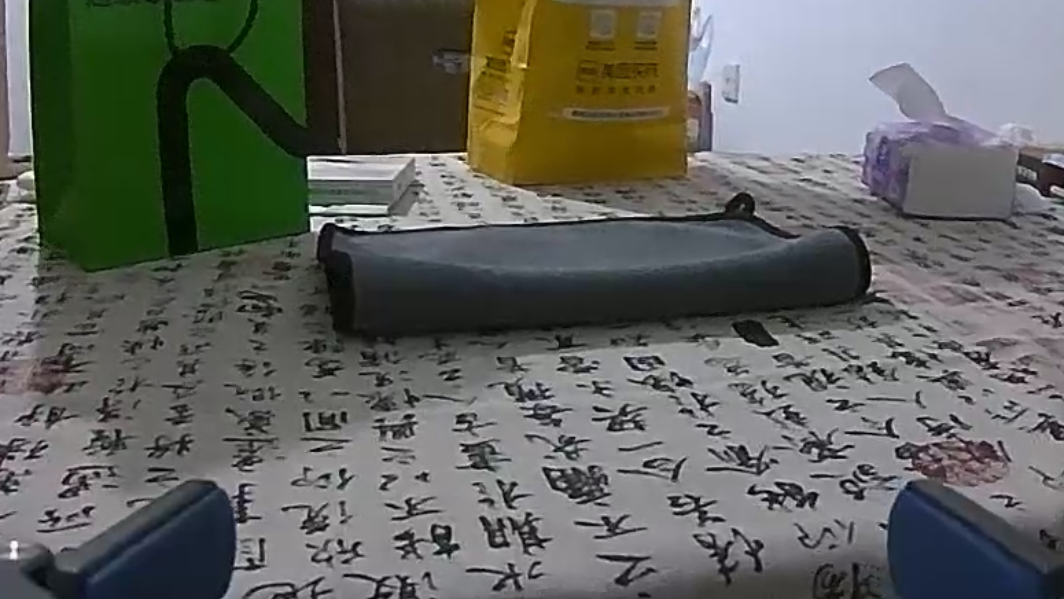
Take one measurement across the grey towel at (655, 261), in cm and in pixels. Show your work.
Actual size ≈ 29.0 cm
Edge pixels: (328, 285), (863, 246)
Size in the image = √((863 − 328)² + (285 − 246)²) = 536 px
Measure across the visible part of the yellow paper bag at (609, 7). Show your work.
Actual size ≈ 19.2 cm
Edge pixels: (477, 2), (688, 11)
Size in the image = √((688 − 477)² + (11 − 2)²) = 211 px
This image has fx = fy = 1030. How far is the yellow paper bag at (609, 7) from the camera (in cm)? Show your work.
Depth = focal length × actual size ÷ size in the image = 1030 × 19.2 ÷ 211 = 93.7 cm
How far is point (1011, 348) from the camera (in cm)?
48.5
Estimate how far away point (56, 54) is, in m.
0.576
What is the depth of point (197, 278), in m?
0.578
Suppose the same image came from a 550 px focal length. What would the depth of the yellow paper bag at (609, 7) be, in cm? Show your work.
Depth = focal length × actual size ÷ size in the image = 550 × 19.2 ÷ 211 = 50.0 cm
